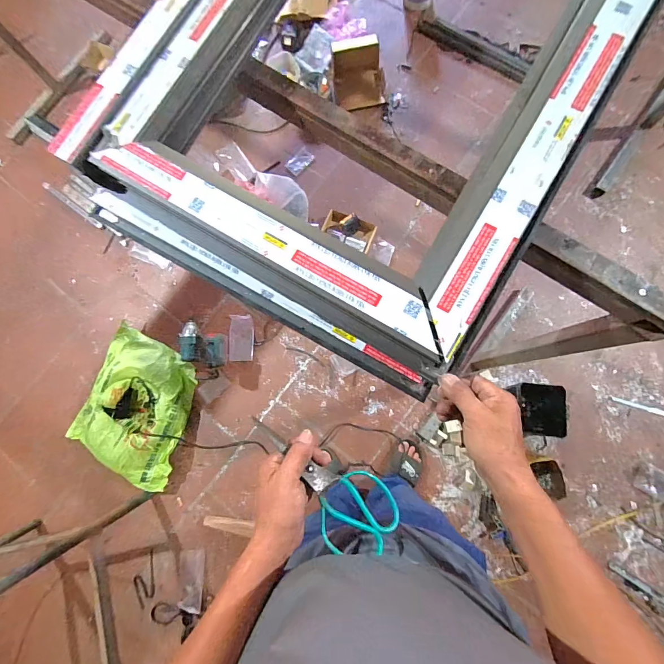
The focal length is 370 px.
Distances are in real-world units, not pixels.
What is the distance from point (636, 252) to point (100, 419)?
1972 mm

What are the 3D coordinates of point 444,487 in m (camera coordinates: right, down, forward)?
(0.382, 0.528, 1.251)

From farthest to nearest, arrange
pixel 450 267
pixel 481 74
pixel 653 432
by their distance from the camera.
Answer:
pixel 481 74 → pixel 653 432 → pixel 450 267

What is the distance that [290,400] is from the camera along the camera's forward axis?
1.343m

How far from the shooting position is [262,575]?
1.229 feet

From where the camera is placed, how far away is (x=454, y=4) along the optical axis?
5.067ft

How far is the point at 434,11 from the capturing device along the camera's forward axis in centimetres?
155.0

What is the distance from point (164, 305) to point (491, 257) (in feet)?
4.371

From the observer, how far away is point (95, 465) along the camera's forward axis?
1338mm

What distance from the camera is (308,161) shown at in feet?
4.935

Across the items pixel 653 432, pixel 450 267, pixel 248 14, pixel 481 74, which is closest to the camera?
pixel 450 267

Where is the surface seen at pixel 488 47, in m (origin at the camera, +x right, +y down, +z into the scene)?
(0.641, -1.170, 1.514)

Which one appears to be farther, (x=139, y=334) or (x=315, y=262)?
(x=139, y=334)

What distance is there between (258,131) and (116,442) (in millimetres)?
1365

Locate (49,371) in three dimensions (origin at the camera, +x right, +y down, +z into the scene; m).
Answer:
(-1.094, 0.152, 1.430)

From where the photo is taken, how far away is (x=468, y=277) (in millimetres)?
430

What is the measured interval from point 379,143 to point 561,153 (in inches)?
9.67

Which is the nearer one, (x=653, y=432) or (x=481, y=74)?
(x=653, y=432)

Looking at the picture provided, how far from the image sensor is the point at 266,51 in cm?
160.2

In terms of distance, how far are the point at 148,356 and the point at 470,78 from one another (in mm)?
1646

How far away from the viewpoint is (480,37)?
1530 mm

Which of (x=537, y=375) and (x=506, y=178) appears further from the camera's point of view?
(x=537, y=375)

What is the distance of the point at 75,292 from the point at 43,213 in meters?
0.470
